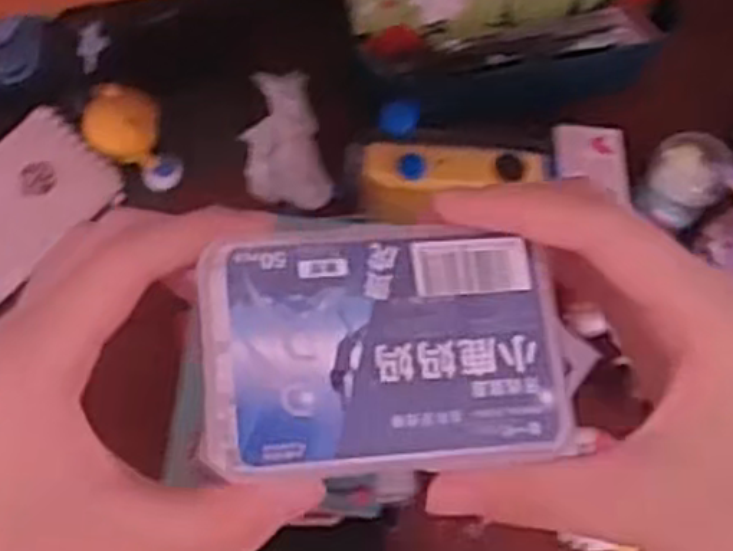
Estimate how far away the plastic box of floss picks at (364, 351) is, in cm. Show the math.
Endpoints: (201, 356), (561, 339)
Real span ≈ 8.9 cm
Span in the image = √((561 - 201)² + (356 - 339)²) = 360 px
Focal length ≈ 990 px
Distance from the camera = focal length · real span / span in the image = 990 · 8.9 / 360 = 24.5 cm
